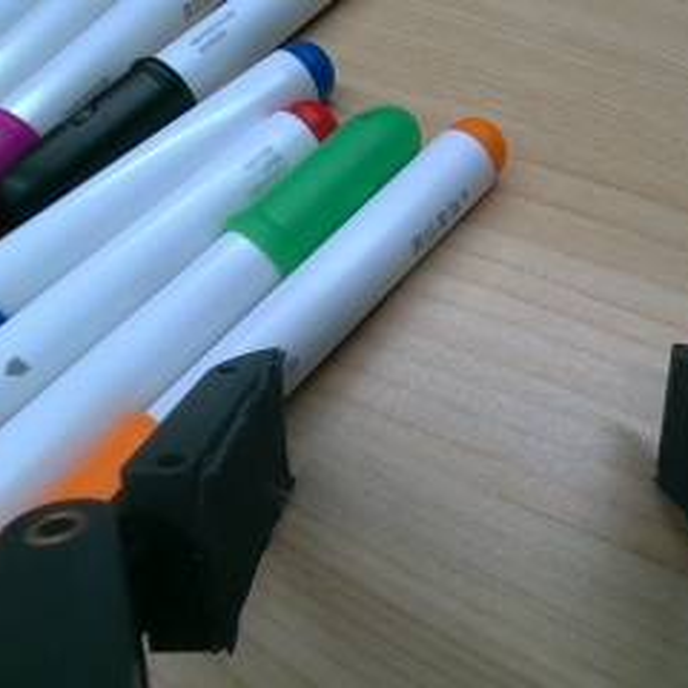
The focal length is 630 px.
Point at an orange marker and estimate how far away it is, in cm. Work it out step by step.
Location: (359, 270)
Edges: (261, 302), (316, 364)
Apparent size = √((316 - 261)² + (364 - 302)²) = 83 px
True size ≈ 1.5 cm
Depth = focal length × true size / apparent size = 630 × 1.5 / 83 = 11.4 cm
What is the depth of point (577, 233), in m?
0.134
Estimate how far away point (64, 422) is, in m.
0.089
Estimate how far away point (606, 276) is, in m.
0.128
